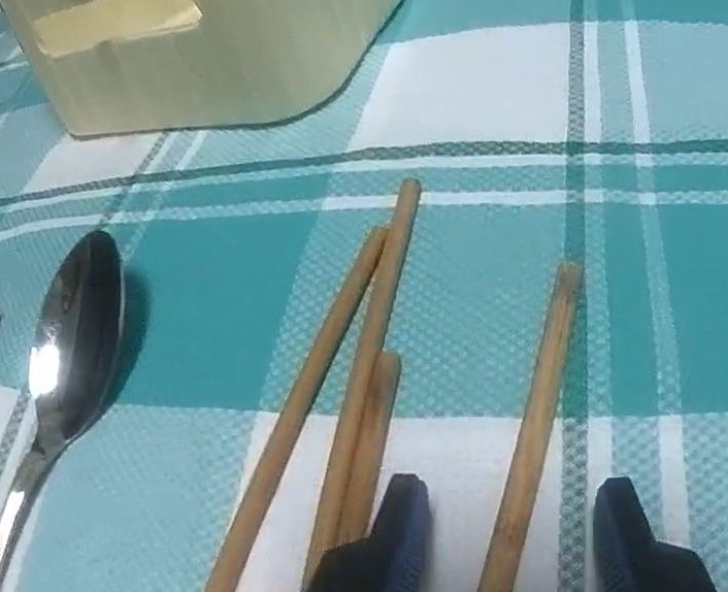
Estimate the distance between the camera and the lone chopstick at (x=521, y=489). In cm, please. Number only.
13.0
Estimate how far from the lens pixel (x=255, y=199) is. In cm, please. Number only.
21.5
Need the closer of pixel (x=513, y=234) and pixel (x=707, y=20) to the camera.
pixel (x=513, y=234)
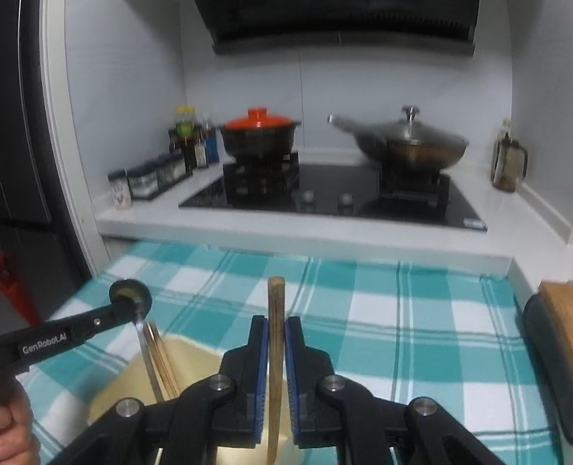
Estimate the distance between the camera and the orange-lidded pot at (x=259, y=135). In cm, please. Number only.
75.8
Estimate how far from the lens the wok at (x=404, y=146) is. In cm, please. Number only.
61.1
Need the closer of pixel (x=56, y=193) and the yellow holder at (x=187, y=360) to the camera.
yellow holder at (x=187, y=360)
